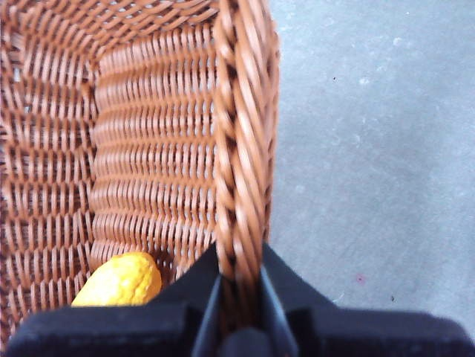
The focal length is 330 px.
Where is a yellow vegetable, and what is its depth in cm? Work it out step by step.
Location: (120, 280)
Opposite edges: (87, 279), (161, 277)
Size in the image = √((161 - 87)² + (279 - 277)²) = 74 px
Real size ≈ 3.9 cm
Distance from the camera = focal length · real size / size in the image = 330 · 3.9 / 74 = 17.4 cm
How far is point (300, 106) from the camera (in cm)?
46.8
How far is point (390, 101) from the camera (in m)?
0.450
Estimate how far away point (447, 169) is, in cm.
40.6
